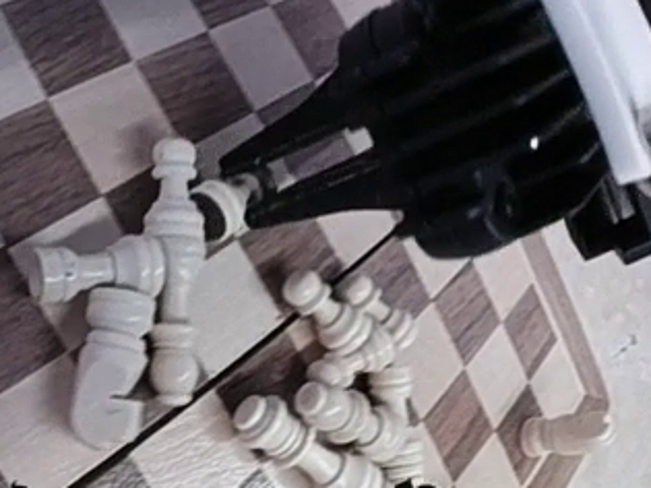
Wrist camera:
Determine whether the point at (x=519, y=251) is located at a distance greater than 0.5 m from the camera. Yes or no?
no
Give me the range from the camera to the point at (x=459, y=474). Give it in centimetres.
25.5
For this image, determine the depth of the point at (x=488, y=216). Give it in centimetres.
16.4
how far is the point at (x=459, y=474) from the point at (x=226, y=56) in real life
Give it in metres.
0.166
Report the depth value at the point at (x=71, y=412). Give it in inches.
6.6
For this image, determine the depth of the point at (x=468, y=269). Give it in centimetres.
27.8
